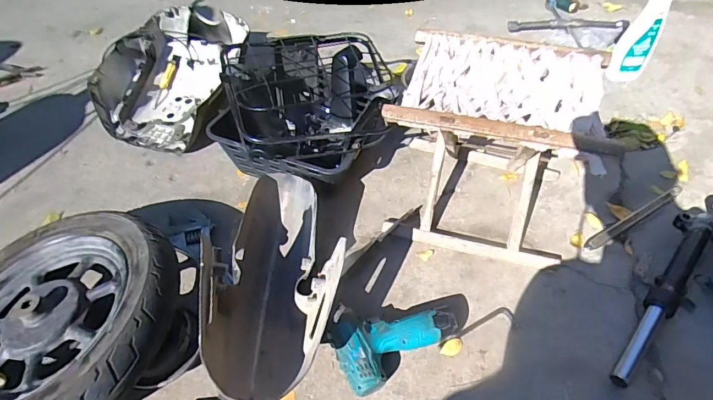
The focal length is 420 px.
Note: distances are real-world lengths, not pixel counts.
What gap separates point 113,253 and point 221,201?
0.216 meters

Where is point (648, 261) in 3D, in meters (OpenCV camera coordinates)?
(0.470, 0.099, 0.682)

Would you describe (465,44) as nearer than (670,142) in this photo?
Yes

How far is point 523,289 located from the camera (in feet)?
2.203

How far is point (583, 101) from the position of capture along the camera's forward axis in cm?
56.3

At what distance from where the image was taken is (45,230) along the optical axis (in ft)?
2.057

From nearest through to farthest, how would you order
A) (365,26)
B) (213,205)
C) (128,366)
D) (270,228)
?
(128,366), (270,228), (213,205), (365,26)

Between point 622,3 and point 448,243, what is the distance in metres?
0.918

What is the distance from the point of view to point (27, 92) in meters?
0.861

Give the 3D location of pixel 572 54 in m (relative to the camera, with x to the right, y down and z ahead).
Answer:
(0.321, -0.216, 0.630)

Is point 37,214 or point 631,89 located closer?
point 37,214

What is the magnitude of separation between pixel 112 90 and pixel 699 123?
3.886 ft

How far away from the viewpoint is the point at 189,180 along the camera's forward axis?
81.1 cm

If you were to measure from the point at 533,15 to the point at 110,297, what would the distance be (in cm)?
114.3

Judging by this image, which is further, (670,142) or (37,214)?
(670,142)

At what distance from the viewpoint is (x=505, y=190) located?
0.801 m

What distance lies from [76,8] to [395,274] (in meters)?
1.019

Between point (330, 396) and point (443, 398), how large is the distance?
0.156 metres

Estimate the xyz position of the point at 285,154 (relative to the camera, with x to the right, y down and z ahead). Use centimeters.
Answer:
(-11.7, -7.5, 69.3)

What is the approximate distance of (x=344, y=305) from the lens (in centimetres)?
63.4

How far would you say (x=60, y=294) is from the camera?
57.0cm

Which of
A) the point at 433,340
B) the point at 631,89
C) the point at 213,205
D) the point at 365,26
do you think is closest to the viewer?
the point at 433,340

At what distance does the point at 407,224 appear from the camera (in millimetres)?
744
